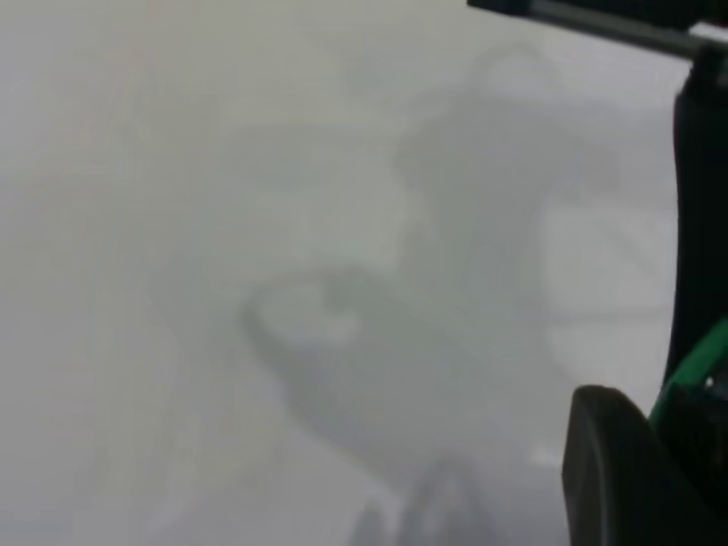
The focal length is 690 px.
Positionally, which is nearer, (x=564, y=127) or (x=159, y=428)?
(x=159, y=428)

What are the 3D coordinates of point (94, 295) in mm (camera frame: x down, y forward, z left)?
(5, 278, 109)

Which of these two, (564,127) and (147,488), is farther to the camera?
(564,127)

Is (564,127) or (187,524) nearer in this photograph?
(187,524)

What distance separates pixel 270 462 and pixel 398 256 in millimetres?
105

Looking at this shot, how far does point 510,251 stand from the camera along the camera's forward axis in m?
0.321

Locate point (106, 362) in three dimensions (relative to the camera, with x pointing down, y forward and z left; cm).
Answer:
(3.1, 26.6, 10.1)

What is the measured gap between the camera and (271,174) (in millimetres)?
317

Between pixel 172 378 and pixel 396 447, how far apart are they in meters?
0.090

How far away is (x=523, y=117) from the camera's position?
14.35 inches

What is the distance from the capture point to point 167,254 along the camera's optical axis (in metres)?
0.290

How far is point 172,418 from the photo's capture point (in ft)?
0.852

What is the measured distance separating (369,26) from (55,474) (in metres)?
0.264

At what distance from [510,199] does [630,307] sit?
74mm

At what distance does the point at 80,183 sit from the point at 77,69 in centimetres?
6.6

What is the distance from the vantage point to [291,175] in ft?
1.044

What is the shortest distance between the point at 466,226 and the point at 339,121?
0.082 meters

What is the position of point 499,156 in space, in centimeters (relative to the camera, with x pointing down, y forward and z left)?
(-6.2, 34.8, -6.4)

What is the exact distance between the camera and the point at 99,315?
0.899 feet

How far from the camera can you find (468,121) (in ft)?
1.168

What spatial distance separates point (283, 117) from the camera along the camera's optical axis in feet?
1.099
